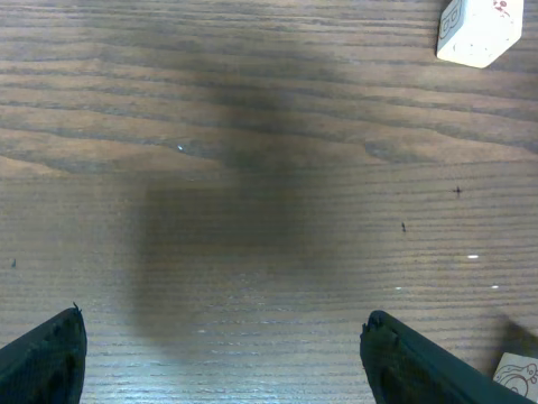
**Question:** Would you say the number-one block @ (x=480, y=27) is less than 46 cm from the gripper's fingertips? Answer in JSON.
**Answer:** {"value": true}

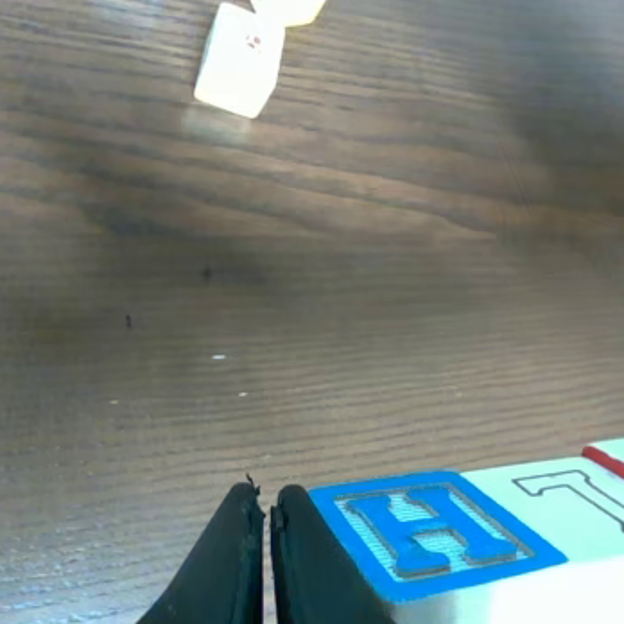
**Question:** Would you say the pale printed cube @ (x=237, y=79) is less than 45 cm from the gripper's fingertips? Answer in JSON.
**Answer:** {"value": true}

